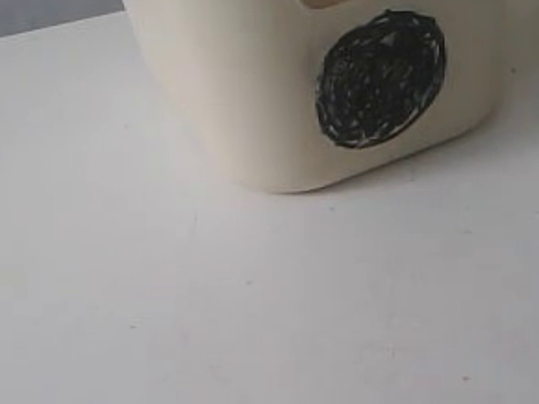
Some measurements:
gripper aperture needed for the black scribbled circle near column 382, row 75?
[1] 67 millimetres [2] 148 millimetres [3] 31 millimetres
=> 1
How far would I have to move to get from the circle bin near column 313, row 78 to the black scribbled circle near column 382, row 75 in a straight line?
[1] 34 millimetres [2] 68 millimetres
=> 1
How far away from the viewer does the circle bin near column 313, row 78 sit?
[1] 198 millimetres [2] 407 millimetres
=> 2
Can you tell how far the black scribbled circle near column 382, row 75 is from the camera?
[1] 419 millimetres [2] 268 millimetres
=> 1
